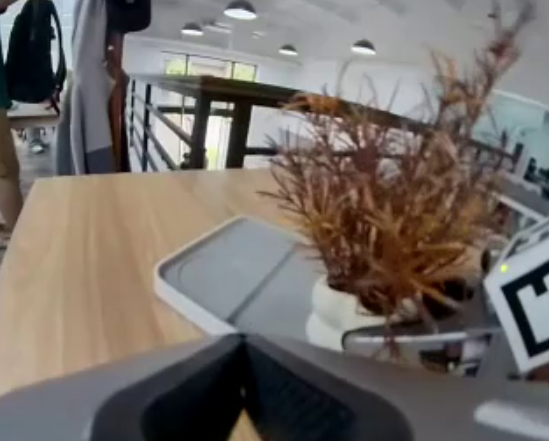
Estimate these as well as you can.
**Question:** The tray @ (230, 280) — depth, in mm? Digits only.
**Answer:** 334

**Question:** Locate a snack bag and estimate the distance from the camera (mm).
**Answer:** Not found

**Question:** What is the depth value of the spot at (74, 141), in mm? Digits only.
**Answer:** 692

